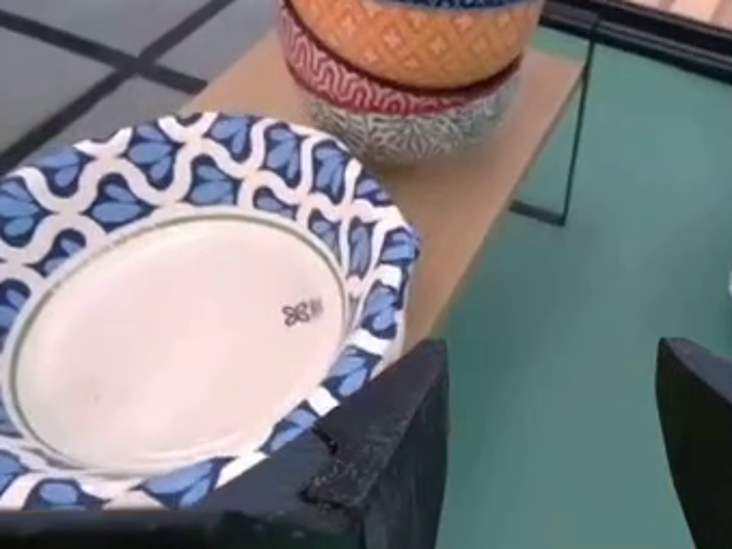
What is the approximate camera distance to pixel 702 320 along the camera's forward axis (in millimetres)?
502

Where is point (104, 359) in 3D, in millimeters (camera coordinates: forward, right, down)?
(301, -102, 34)

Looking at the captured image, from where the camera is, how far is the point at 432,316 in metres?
0.319

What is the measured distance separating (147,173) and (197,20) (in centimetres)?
214.2

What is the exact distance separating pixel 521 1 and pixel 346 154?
0.327 ft

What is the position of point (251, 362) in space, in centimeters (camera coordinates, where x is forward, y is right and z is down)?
(29.8, -4.5, 3.5)

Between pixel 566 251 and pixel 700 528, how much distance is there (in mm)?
498

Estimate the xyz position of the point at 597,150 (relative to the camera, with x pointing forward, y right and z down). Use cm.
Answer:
(64.7, 22.3, -12.0)

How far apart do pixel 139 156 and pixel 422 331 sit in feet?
0.473

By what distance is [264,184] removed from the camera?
32.7 cm

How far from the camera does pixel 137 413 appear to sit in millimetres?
285

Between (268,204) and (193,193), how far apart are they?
1.33 inches

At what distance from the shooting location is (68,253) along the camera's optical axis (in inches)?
12.66

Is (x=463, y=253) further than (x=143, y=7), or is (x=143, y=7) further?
(x=143, y=7)

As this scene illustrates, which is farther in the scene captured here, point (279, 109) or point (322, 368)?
point (279, 109)

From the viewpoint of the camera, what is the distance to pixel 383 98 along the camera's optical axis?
1.028 ft

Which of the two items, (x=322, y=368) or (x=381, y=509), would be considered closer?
(x=381, y=509)

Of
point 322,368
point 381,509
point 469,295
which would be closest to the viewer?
point 381,509

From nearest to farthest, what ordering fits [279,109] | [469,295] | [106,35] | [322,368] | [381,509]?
[381,509], [322,368], [279,109], [469,295], [106,35]

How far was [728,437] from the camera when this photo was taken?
7.5 centimetres

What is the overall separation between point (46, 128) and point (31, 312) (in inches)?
72.35

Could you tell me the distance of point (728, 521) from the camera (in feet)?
0.250

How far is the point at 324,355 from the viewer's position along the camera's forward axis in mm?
294
